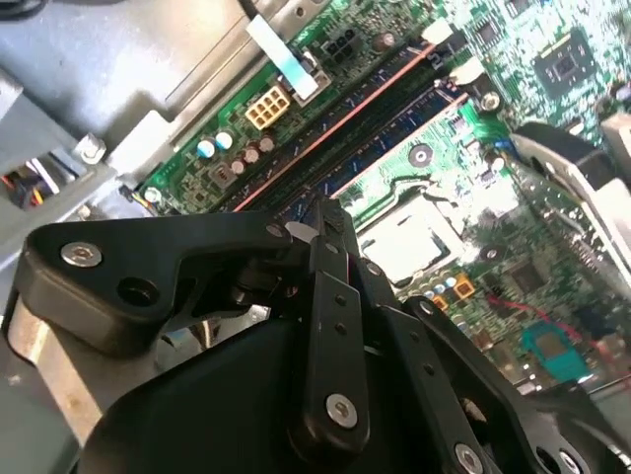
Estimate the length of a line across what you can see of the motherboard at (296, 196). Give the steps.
Actual span ≈ 19.8 cm
Endpoints: (133, 196), (575, 196)
Apparent span = 575 - 133 = 442 px
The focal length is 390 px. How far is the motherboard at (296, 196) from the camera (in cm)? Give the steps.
Depth = focal length · actual span / apparent span = 390 · 19.8 / 442 = 17.5 cm
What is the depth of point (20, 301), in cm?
6.6
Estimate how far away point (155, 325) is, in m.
0.07
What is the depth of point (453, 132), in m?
0.19
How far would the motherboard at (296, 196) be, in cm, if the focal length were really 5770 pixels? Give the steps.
Depth = focal length · actual span / apparent span = 5770 · 19.8 / 442 = 258.5 cm
